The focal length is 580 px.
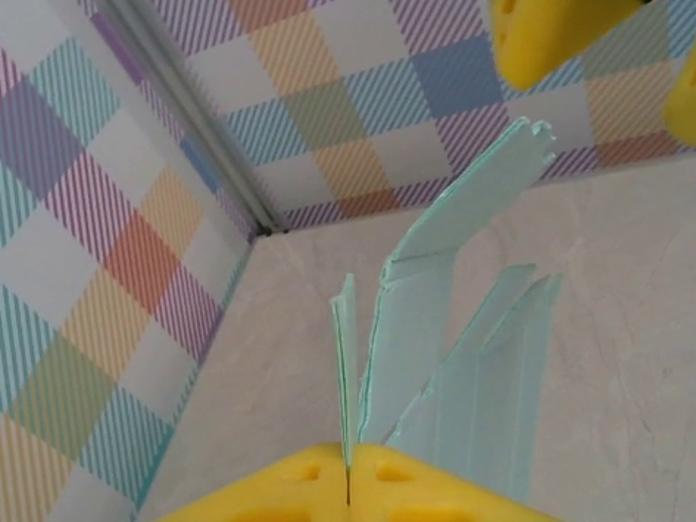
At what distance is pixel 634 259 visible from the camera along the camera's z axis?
1.767 ft

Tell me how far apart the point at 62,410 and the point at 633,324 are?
0.517 m

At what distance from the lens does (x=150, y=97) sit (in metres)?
0.713

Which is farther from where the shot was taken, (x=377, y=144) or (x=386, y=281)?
(x=377, y=144)

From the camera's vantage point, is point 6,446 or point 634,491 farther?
point 6,446

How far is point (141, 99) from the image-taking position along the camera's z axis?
2.293 feet

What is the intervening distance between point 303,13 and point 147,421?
485mm

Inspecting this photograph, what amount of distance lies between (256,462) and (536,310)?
17.19 inches

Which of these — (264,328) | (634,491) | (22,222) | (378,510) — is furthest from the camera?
(264,328)

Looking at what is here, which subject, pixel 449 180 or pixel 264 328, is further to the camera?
pixel 449 180

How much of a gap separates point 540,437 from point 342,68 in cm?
46.9

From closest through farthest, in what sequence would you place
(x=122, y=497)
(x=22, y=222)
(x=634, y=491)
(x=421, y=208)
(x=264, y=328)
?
(x=634, y=491) → (x=22, y=222) → (x=122, y=497) → (x=264, y=328) → (x=421, y=208)

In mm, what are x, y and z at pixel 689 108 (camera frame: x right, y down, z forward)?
(83, -37, 140)

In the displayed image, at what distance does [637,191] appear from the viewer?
597 mm

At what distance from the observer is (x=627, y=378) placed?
46.1cm

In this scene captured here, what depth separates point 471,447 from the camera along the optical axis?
147mm

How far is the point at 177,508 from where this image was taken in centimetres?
55.1

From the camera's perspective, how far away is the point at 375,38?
0.659m

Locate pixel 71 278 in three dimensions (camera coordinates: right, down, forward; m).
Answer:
(-0.273, 0.017, 0.566)

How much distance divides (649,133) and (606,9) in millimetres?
524

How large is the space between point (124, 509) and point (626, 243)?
0.559 m

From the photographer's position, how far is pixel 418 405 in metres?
0.141

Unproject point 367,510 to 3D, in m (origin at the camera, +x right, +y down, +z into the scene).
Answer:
(0.002, 0.030, 0.069)
